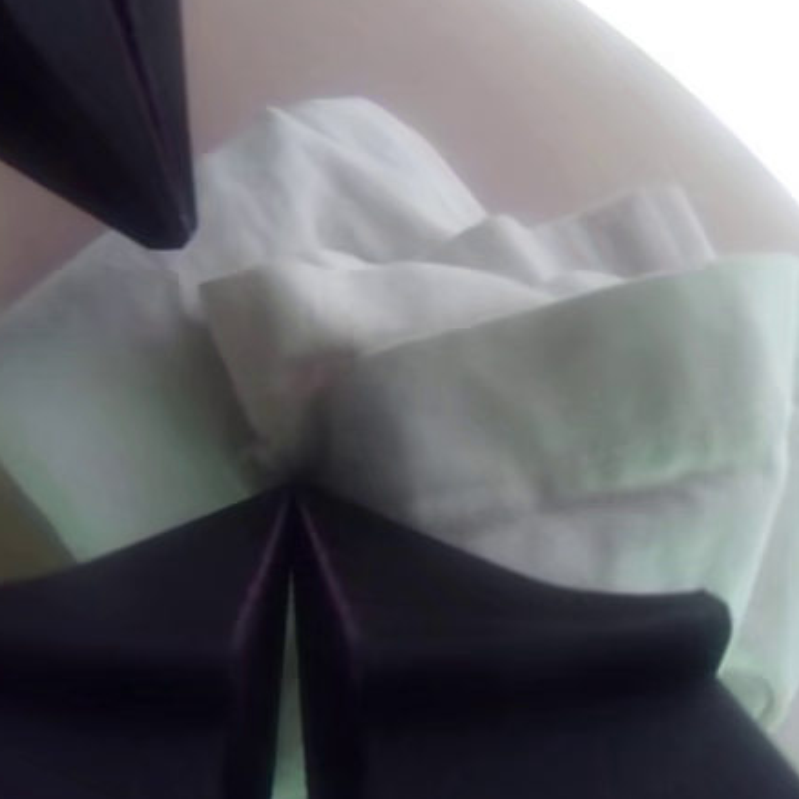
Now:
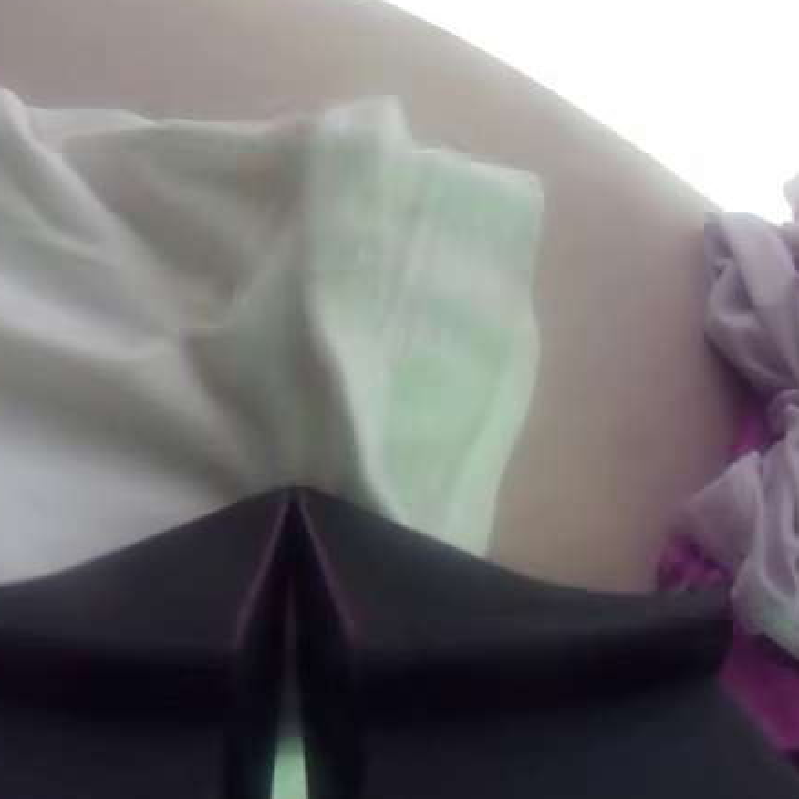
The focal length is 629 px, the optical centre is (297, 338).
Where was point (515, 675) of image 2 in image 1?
on the gripper
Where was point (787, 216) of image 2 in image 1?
out of view
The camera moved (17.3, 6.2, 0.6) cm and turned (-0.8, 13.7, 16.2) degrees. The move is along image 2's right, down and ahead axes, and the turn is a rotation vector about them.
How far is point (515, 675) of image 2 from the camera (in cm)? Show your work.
Match in image 1: it moves with the camera, so can't triangulate
Depth by eye: about 3.6 cm
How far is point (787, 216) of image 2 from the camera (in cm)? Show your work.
Match in image 1: out of view, so can't triangulate
Depth by eye: about 27.3 cm
